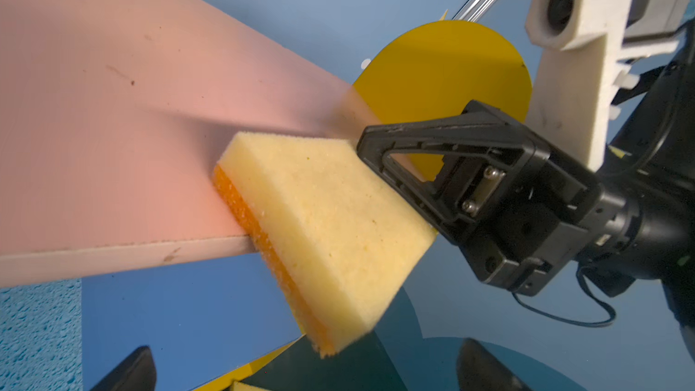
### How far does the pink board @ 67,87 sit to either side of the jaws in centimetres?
left 7.3

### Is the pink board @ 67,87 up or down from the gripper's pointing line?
up

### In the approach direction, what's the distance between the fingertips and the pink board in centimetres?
3.8

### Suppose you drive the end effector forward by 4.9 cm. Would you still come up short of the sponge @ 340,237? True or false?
false

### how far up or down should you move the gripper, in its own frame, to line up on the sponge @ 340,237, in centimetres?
up 2.1

